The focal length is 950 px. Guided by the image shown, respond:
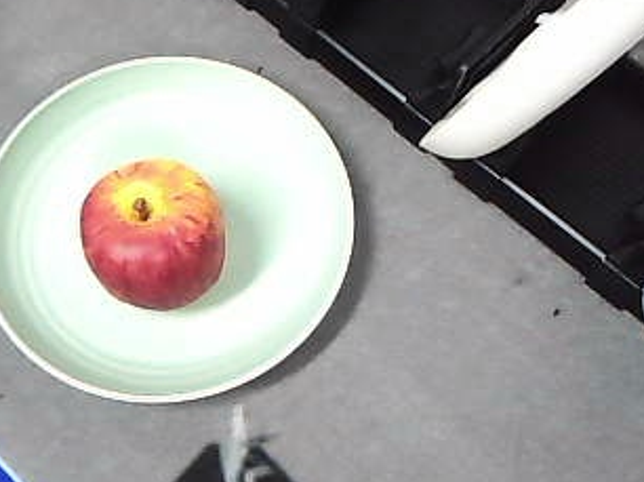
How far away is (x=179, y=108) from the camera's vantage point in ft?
1.76

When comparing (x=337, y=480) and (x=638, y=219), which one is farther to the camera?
(x=638, y=219)

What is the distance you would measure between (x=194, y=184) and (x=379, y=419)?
5.95 inches

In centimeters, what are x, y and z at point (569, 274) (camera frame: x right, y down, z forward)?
(13.0, 1.8, 51.7)

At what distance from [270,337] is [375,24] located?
0.20 metres

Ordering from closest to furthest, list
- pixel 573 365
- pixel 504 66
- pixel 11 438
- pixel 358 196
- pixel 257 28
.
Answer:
pixel 504 66
pixel 11 438
pixel 573 365
pixel 358 196
pixel 257 28

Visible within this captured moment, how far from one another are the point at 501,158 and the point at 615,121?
9.2 cm

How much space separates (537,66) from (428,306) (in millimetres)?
165

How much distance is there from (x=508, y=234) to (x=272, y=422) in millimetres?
164

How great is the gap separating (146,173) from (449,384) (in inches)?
7.36

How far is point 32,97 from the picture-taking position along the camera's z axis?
1.799 feet

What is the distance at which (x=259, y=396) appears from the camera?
48.3 cm

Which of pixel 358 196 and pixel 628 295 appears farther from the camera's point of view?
pixel 358 196

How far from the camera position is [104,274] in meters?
0.45

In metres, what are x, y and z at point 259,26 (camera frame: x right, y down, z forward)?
(-0.038, -0.129, 0.574)

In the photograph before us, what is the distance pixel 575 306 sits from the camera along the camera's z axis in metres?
0.51

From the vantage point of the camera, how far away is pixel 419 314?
0.51 meters

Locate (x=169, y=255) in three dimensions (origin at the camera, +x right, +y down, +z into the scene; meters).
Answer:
(-0.072, 0.007, 0.442)

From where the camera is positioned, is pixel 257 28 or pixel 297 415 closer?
pixel 297 415

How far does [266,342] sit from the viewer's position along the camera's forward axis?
1.568ft

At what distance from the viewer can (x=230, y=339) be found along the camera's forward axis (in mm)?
484

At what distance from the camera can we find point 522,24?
533 mm

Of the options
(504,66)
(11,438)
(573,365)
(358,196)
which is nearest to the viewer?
(504,66)
